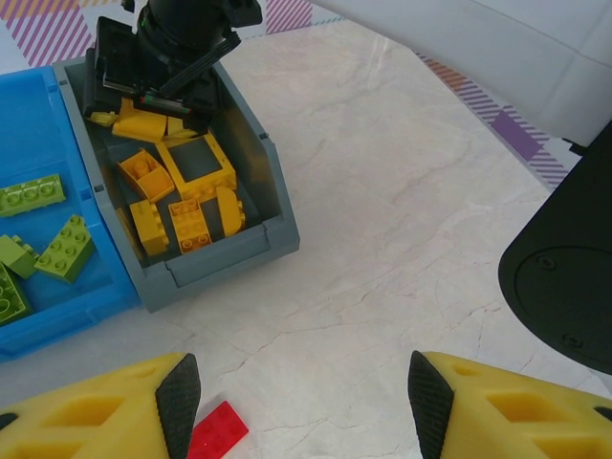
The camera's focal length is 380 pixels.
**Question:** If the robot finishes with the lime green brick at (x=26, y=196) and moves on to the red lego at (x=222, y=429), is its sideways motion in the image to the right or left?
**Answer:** right

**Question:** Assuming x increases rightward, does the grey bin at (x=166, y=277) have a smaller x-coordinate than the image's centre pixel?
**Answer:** yes

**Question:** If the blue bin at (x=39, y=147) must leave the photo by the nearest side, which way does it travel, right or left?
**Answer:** left

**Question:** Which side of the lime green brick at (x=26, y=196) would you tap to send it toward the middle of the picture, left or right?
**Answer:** left

